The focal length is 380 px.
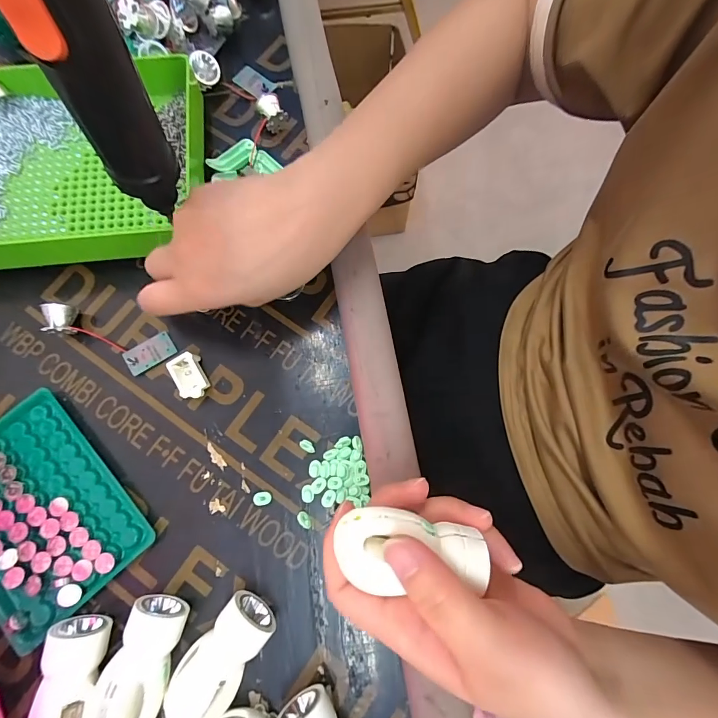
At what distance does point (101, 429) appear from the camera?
0.833 ft

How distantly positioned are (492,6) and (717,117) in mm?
161

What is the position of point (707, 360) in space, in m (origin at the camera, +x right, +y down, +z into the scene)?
(0.179, 0.001, 0.194)

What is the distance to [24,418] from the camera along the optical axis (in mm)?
252

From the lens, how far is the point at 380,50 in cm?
100.3

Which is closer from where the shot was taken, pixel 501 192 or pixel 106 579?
pixel 106 579

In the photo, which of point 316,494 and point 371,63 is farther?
point 371,63

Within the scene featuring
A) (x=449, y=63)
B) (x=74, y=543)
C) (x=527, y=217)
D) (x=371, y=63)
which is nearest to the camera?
(x=74, y=543)

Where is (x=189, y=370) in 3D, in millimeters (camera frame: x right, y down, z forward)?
(-115, 8, 255)

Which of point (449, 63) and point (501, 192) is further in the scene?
point (501, 192)

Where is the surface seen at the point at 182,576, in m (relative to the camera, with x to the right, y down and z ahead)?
(-0.109, 0.135, 0.234)

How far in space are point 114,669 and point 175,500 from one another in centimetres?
8.6

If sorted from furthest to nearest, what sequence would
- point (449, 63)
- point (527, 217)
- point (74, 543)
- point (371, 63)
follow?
point (527, 217) > point (371, 63) > point (449, 63) > point (74, 543)

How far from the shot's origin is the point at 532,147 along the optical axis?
3.395 ft

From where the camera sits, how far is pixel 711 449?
19.8 centimetres

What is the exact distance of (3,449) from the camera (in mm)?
245

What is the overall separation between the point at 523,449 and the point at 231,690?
9.86 inches

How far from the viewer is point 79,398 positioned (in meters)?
0.259

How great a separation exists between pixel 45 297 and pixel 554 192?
4.232ft

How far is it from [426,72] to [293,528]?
313mm

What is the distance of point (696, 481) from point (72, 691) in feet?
1.157

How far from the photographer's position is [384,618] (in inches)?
6.35

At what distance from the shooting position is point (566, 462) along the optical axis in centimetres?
28.7
